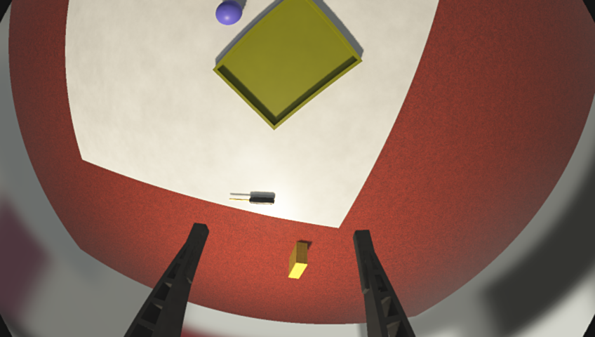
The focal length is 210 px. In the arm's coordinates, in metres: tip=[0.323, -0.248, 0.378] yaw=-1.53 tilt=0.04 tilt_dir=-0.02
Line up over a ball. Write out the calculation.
Ball: at (229, 12)
Spot straight below the gripper: (294, 96)
Offset right in the picture: about -0.096 m
Offset up in the picture: about 0.147 m
Picture right, in the arm's axes = (cos(yaw), sin(yaw)) = (cos(-1.53), sin(-1.53)) = (0.041, -0.999)
Picture up, in the arm's axes = (-sin(yaw), cos(yaw)) = (0.999, 0.041)
Move = offset right * picture right + offset up * picture up = -0.096 * (0.041, -0.999) + 0.147 * (0.999, 0.041) = (0.143, 0.102) m
Goal = tip + move = (0.323, -0.248) + (0.143, 0.102) = (0.466, -0.146) m
Length of the move = sqrt(0.143^2 + 0.102^2) = 0.176 m
Lined up before moving (within 0.02 m)? 0.176 >= 0.02, so no
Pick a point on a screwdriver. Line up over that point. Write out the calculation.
Screwdriver: at (258, 200)
Spot straight below the gripper: (294, 96)
Offset right in the picture: about -0.080 m
Offset up in the picture: about -0.231 m
Picture right, in the arm's axes = (cos(yaw), sin(yaw)) = (cos(-1.53), sin(-1.53)) = (0.041, -0.999)
Picture up, in the arm's axes = (-sin(yaw), cos(yaw)) = (0.999, 0.041)
Move = offset right * picture right + offset up * picture up = -0.080 * (0.041, -0.999) + (-0.231) * (0.999, 0.041) = (-0.234, 0.070) m
Goal = tip + move = (0.323, -0.248) + (-0.234, 0.070) = (0.089, -0.178) m
Length of the move = sqrt((-0.234)^2 + 0.070^2) = 0.244 m
Lined up before moving (within 0.02 m)? 0.244 >= 0.02, so no
